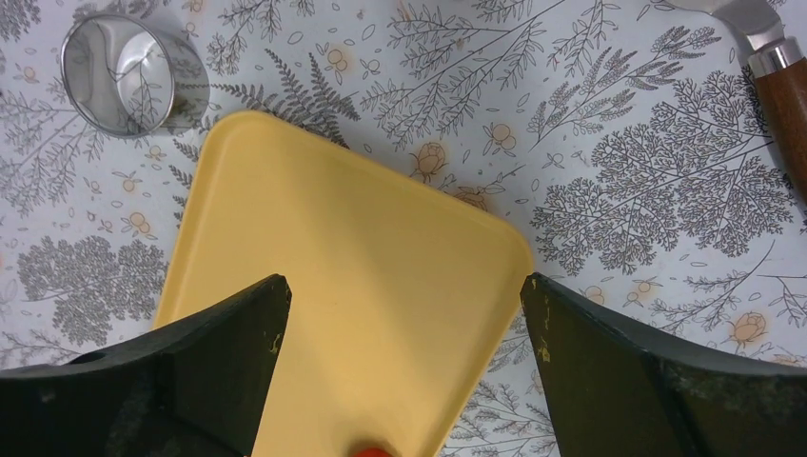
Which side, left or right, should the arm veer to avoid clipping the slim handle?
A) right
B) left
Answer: B
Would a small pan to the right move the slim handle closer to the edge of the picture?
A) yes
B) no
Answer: B
